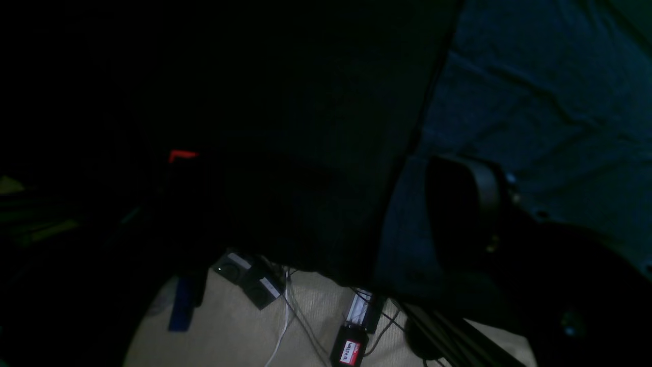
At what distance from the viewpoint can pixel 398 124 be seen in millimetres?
249

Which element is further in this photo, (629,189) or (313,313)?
(313,313)

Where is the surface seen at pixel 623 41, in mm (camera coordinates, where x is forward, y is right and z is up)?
(303, 329, 163)

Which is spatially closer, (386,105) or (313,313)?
(386,105)

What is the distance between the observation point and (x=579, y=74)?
290mm

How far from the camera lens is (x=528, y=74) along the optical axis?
279 millimetres

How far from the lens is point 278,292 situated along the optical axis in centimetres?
93.7

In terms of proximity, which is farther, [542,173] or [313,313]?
[313,313]

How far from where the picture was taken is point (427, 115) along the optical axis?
255 mm

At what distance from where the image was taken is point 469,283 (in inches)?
10.60

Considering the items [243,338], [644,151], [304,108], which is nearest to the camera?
[304,108]

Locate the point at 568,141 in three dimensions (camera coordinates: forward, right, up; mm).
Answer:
(287, 249, 47)

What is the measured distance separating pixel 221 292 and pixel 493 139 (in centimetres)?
93.6

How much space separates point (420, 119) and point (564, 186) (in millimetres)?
175

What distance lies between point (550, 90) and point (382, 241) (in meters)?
0.24

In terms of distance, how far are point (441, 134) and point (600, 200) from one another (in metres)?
0.20

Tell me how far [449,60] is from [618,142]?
21.8cm

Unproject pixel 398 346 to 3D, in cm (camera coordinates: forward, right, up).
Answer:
(103.7, 25.4, -60.0)

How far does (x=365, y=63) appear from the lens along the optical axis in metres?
0.24

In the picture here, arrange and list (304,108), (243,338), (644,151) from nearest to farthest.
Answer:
1. (304,108)
2. (644,151)
3. (243,338)

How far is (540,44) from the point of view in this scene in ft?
0.92

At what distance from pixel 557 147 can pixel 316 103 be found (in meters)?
0.25

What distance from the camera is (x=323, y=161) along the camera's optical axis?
235 millimetres
